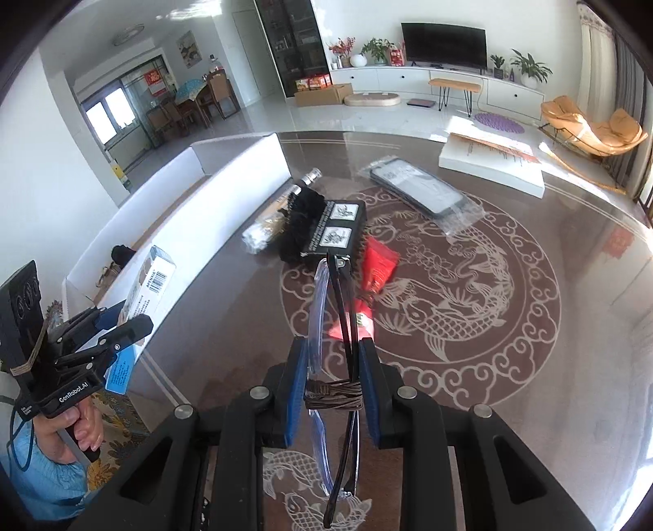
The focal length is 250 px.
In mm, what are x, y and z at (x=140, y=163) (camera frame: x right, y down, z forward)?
(-3814, -2338, 3553)

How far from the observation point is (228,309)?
30.3 cm

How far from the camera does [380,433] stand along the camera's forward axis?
0.06 meters

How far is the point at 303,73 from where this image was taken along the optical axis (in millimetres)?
2465

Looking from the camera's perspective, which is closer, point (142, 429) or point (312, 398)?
point (312, 398)

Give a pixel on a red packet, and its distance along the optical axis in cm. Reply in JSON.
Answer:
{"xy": [378, 270], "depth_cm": 26.1}

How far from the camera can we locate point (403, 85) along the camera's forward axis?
2.02 metres

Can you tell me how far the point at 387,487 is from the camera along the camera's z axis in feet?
0.51

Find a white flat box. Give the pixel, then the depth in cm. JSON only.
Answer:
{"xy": [493, 163], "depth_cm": 34.0}

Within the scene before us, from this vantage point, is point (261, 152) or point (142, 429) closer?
point (142, 429)

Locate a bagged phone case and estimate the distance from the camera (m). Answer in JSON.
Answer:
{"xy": [423, 192], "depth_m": 0.338}

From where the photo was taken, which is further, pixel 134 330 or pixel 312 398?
pixel 134 330

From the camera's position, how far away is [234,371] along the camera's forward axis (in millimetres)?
250

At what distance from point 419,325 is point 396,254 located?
0.10 metres

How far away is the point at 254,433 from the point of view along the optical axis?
0.06 metres

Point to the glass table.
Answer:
(530, 327)

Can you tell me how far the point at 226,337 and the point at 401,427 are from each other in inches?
10.24

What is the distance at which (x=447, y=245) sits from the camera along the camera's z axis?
291 millimetres

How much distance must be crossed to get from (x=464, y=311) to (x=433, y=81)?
2.52m

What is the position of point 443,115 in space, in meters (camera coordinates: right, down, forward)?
(1.034, -1.499, 1.754)

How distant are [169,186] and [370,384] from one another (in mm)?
667
